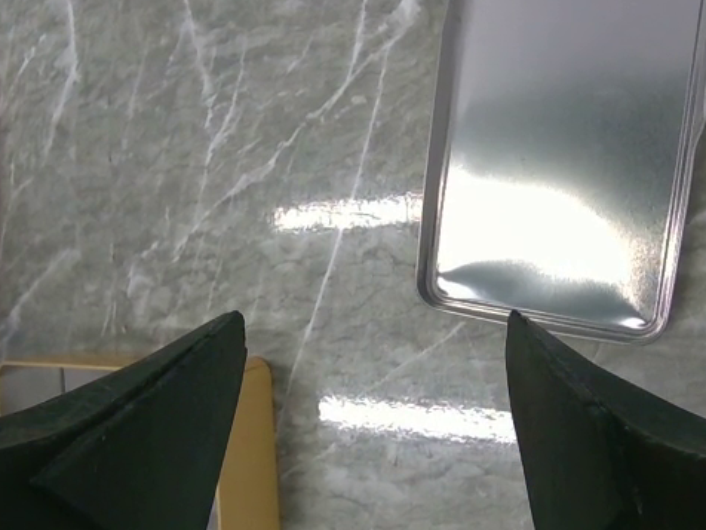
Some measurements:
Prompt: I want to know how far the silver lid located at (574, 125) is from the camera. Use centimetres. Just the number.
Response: 26.6

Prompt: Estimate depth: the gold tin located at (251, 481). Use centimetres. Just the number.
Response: 33.3

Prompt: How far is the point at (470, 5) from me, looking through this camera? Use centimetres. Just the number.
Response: 28.8

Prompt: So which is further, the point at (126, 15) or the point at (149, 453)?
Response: point at (126, 15)

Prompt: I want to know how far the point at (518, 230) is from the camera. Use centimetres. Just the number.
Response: 28.0

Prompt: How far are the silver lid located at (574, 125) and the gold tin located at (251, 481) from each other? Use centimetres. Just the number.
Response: 25.6

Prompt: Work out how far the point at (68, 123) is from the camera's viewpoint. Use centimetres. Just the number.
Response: 43.8

